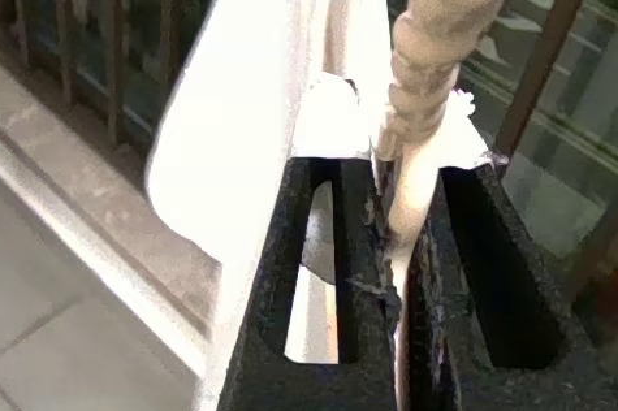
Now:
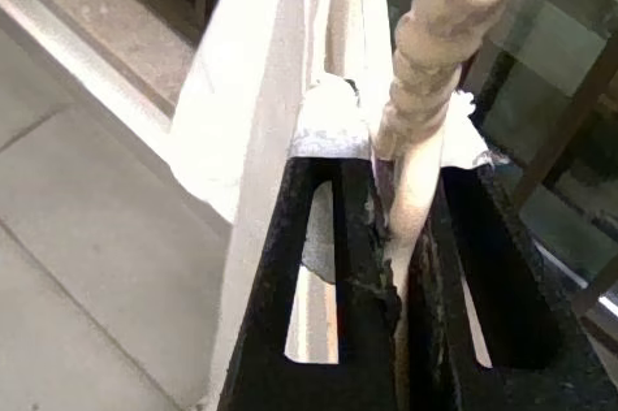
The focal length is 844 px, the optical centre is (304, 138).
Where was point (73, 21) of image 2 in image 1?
[95, 223]
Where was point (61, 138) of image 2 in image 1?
[77, 328]
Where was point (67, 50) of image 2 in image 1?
[87, 246]
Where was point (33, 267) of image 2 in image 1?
out of view
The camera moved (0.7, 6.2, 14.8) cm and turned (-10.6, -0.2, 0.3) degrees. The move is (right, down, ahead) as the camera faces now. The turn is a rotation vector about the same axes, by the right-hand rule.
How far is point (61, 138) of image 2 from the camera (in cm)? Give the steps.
Same point in image 1: (77, 328)
Lens distortion: small
Without the rotation = (77, 328) rotated by (10.6, 0.2, -0.3) degrees = (86, 170)
Parallax in y = 170 - 138 = 32 px
Pixels from centre = 170 - 138 = 32 px
Depth = (focal length × move down - pixels from centre × move ahead) / parallax = (844 × 6.2 - 32 × 14.8) / 32 = (5232.8 - 473.6) / 32 = 4759.2 / 32 = 148.7 cm
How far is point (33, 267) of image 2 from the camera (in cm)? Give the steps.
Same point in image 1: out of view, so can't triangulate
Depth ≈ 134.1 cm
